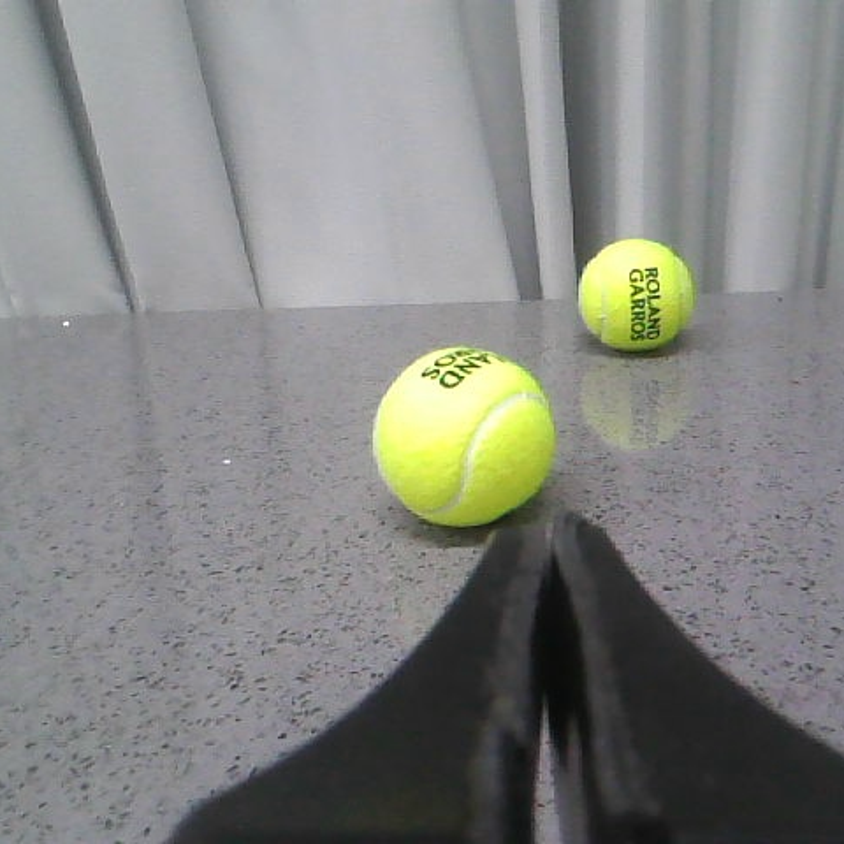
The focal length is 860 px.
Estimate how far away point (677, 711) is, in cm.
7.2
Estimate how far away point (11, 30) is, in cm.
58.9
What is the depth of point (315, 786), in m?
0.061
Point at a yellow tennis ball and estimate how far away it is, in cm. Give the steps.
Location: (465, 438)
Opposite edges: (373, 436), (554, 436)
Size in the image = 554 - 373 = 181 px
Real size: about 6.7 cm
Distance = focal length * real size / size in the image = 860 * 6.7 / 181 = 31.8 cm
